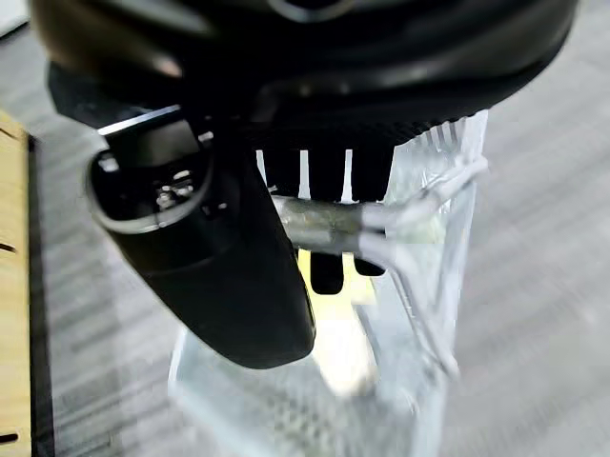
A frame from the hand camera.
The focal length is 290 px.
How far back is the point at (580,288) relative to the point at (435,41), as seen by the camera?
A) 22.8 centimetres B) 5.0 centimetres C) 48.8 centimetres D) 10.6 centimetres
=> C) 48.8 centimetres
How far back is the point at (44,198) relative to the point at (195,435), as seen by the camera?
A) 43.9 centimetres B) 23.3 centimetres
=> A) 43.9 centimetres
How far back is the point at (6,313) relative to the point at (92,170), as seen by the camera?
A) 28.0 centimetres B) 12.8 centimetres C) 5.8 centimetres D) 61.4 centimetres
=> D) 61.4 centimetres
